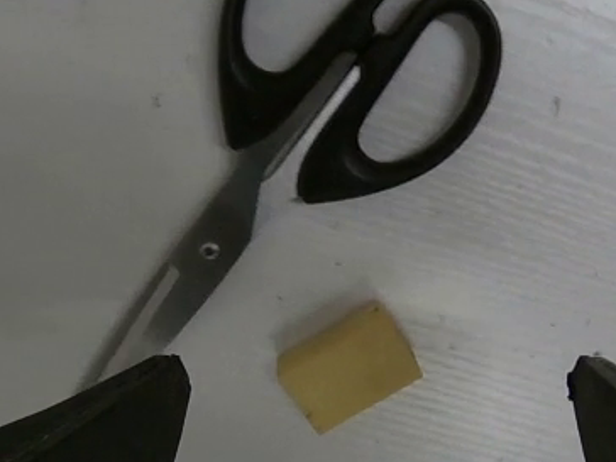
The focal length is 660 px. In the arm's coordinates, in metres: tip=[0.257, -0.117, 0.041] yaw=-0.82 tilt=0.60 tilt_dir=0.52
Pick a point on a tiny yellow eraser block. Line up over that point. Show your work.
Tiny yellow eraser block: pixel (356, 363)
Where the gripper would land: (366, 330)
Offset right in the image ≈ -0.003 m
Offset up in the image ≈ -0.009 m
Image right, in the arm's axes = (cos(yaw), sin(yaw)) = (cos(-0.82), sin(-0.82)) = (0.682, -0.731)
Image up, in the arm's axes = (-sin(yaw), cos(yaw)) = (0.731, 0.682)
Move = offset right × image right + offset up × image up = -0.003 × (0.682, -0.731) + (-0.009) × (0.731, 0.682) = (-0.009, -0.004) m
New position = tip + move = (0.257, -0.117) + (-0.009, -0.004) = (0.248, -0.121) m
Distance to move = √((-0.009)² + (-0.004)²) = 0.010 m
Already lined up (within 0.02 m)? 0.010 < 0.02, so yes
